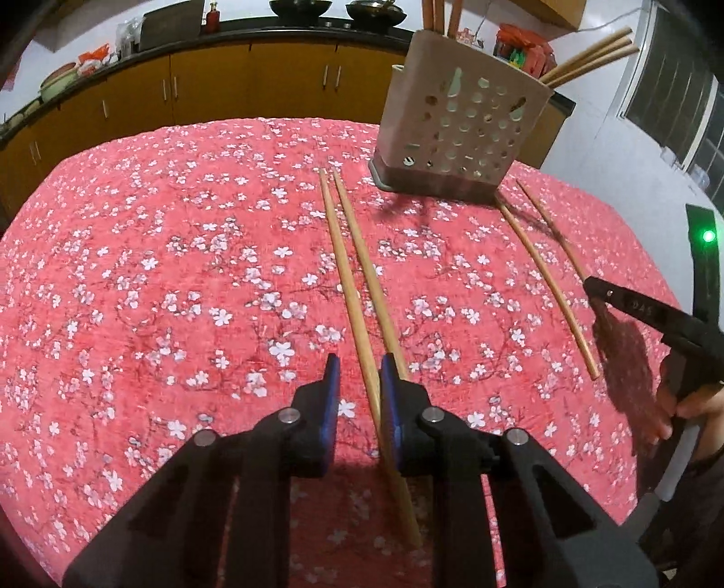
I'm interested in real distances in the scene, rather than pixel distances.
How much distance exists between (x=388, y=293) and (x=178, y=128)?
34.6 cm

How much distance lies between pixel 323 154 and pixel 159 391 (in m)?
0.245

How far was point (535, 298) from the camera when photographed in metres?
0.186

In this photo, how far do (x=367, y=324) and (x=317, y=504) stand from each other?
9.3 cm

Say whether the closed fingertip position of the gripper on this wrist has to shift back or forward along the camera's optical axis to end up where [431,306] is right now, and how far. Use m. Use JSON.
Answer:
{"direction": "forward", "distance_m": 0.032}

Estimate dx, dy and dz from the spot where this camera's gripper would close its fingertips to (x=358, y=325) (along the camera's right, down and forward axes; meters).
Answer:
(-0.001, -0.019, 0.013)

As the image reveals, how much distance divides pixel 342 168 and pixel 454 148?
10.3 centimetres

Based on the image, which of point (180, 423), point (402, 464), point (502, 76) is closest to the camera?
point (402, 464)

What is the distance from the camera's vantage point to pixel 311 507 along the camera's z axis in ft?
0.290

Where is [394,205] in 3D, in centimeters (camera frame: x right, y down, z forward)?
(2.7, -7.3, 21.8)

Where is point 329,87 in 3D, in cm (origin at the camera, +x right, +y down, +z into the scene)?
(-14.5, -95.1, 100.5)

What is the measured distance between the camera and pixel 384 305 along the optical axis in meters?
0.156

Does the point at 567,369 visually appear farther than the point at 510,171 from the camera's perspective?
No

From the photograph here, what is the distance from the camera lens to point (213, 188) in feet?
0.637

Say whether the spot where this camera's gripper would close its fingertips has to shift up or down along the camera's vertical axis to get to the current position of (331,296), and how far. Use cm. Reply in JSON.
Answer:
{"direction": "up", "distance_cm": 3.4}

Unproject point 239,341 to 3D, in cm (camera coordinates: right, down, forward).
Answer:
(-6.0, 2.3, 12.7)

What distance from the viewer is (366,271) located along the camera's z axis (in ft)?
0.549

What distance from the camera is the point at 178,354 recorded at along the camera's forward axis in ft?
0.376

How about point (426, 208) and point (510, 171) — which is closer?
point (426, 208)

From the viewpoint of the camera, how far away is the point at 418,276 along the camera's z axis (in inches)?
6.88

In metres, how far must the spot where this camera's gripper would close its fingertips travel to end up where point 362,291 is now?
0.047

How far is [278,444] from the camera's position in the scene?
6.3 centimetres

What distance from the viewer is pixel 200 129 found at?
0.260 metres

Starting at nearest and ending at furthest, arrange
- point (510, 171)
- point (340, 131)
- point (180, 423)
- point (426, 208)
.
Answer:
point (180, 423), point (426, 208), point (340, 131), point (510, 171)

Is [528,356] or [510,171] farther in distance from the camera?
[510,171]

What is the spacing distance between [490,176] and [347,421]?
0.802ft

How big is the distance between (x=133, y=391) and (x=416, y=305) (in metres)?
0.164
